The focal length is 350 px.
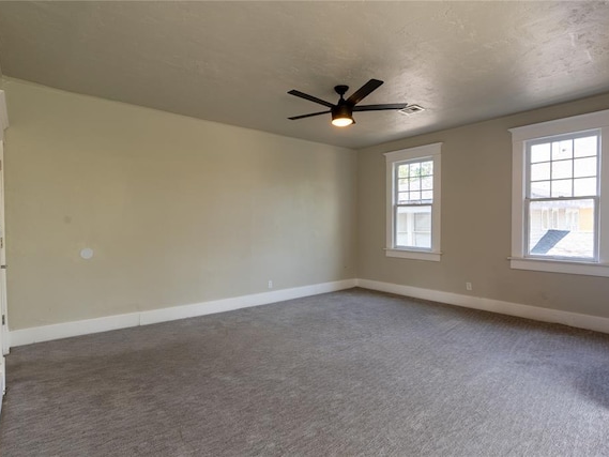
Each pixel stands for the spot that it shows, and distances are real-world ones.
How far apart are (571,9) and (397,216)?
4047mm

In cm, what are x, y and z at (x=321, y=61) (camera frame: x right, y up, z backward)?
(15, 146, -309)

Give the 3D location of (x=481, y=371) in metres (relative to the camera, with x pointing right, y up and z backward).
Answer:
(1.48, -1.21, -3.01)

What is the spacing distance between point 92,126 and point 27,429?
3093mm

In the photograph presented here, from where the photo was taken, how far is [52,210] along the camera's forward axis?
3692mm

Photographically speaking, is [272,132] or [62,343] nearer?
[62,343]

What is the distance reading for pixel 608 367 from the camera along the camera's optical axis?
10.2 feet

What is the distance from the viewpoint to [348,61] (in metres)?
3.09

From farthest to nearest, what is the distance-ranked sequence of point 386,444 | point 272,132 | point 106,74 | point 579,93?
point 272,132
point 579,93
point 106,74
point 386,444

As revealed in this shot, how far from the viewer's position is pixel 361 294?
6.07 metres

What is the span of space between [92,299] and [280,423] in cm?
288

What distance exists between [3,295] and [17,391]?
125cm

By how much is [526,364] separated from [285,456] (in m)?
2.42

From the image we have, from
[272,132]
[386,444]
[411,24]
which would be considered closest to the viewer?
[386,444]

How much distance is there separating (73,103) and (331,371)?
389 centimetres

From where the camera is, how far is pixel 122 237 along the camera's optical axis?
13.6 ft

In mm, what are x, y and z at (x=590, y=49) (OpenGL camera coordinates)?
(2365, 1482, -2994)

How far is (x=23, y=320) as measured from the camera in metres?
3.54

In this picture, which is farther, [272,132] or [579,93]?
[272,132]

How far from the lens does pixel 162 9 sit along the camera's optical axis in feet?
7.75

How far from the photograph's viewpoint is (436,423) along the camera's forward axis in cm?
224

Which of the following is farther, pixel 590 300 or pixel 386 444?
pixel 590 300

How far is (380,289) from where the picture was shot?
6.45 m
